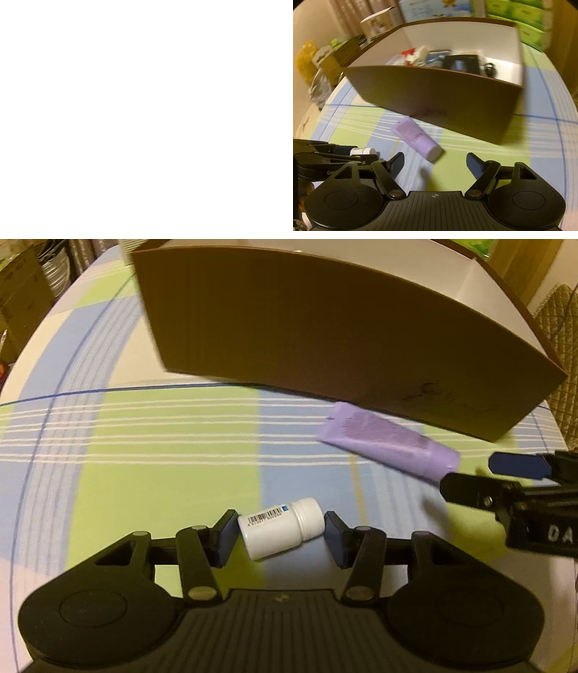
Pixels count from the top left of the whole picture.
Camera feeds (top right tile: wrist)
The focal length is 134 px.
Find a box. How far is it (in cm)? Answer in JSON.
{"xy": [435, 96], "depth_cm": 16.1}
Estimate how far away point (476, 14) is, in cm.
32.6
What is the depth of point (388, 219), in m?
0.039
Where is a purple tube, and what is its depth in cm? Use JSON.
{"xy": [416, 138], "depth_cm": 19.3}
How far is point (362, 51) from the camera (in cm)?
26.3
